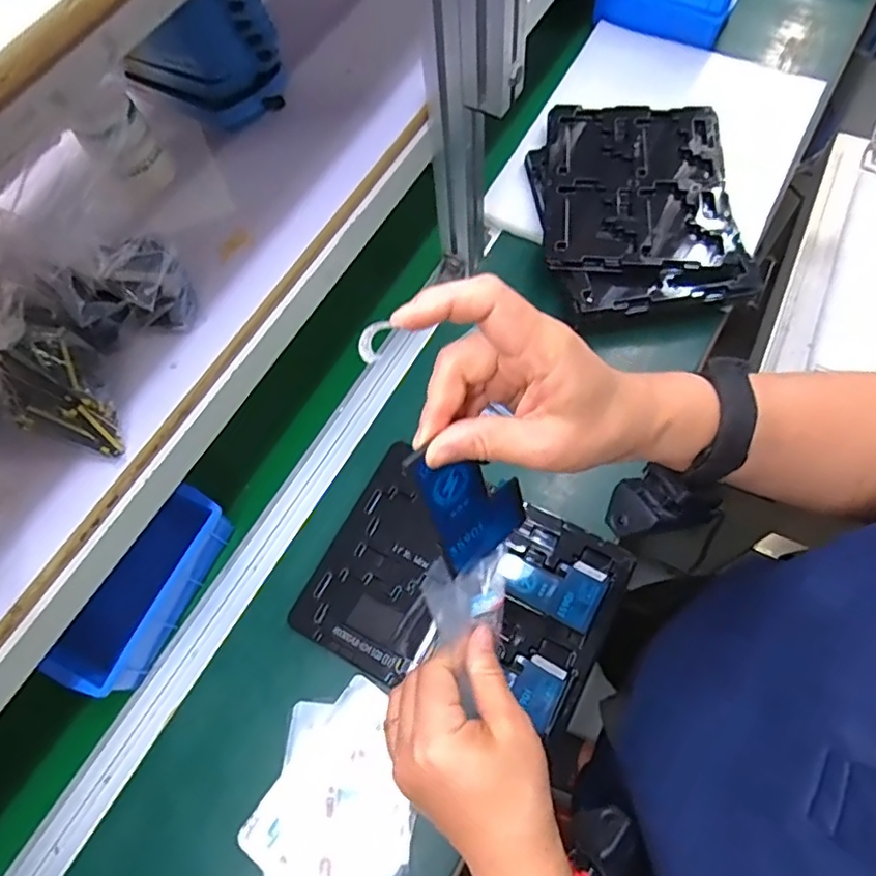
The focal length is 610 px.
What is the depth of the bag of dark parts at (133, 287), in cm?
45.9
